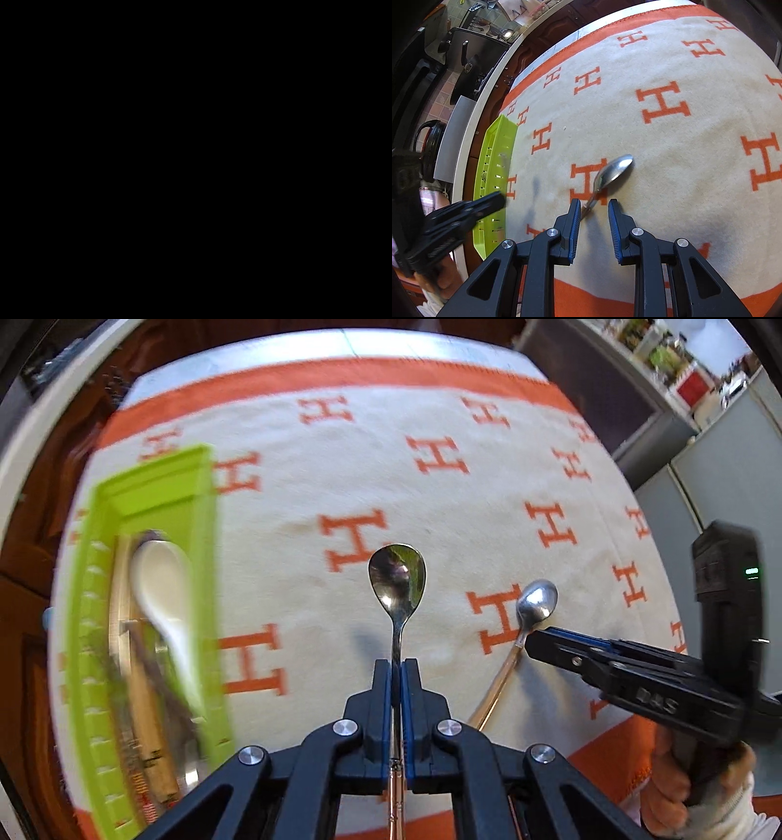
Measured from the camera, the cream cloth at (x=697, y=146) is 3.9 inches away.
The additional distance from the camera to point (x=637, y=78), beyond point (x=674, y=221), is 1.9 inches.
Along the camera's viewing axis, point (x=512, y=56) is 21.2 inches out.
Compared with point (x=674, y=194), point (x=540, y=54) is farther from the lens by 23.8 inches.
